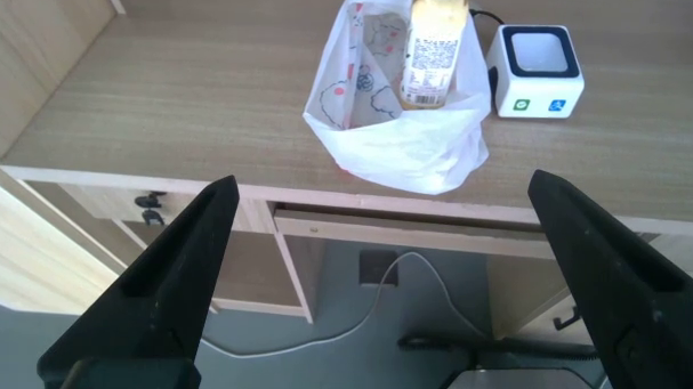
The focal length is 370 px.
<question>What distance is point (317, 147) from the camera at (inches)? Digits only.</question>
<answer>17.7</answer>
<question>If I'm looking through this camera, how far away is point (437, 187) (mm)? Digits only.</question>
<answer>388</answer>
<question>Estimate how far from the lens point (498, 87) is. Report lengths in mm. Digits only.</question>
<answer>469</answer>
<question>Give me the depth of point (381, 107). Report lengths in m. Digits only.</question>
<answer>0.461</answer>
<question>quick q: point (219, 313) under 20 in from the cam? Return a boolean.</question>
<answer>false</answer>
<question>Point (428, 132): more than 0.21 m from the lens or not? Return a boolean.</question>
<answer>true</answer>
